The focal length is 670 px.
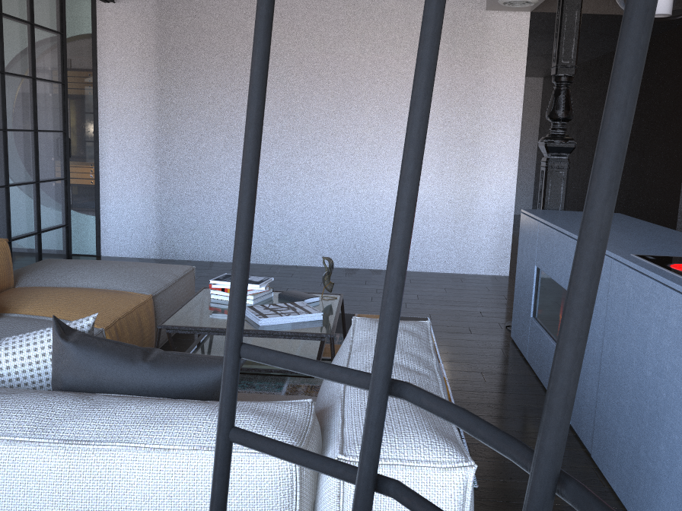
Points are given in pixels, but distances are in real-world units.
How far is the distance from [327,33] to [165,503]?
546cm

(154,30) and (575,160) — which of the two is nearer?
(154,30)

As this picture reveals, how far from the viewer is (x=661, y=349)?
6.85 feet

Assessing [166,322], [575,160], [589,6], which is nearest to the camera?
[166,322]

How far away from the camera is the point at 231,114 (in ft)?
20.7

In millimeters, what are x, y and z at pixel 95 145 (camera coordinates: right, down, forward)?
(-2334, -1046, 6437)

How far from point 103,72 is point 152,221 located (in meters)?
1.45

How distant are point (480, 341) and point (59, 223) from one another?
3419 millimetres

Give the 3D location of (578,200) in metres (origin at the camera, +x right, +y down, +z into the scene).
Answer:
(3.30, -0.77, 9.32)

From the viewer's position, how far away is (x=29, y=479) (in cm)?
130

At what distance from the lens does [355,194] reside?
6.37 m

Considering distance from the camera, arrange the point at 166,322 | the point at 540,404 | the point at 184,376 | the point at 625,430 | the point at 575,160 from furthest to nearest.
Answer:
1. the point at 575,160
2. the point at 540,404
3. the point at 166,322
4. the point at 625,430
5. the point at 184,376

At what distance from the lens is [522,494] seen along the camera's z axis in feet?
7.91

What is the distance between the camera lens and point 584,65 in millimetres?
9355

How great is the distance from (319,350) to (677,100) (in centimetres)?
511

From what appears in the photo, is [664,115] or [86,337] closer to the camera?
[86,337]

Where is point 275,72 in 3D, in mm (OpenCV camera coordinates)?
(-600, -1689, 6220)

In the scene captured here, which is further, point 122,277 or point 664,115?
point 664,115

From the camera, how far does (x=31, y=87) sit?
4.86 metres

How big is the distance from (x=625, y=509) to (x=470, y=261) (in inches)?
164

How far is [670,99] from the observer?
651 cm

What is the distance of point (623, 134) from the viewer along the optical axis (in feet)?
0.87

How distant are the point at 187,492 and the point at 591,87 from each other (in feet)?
29.3
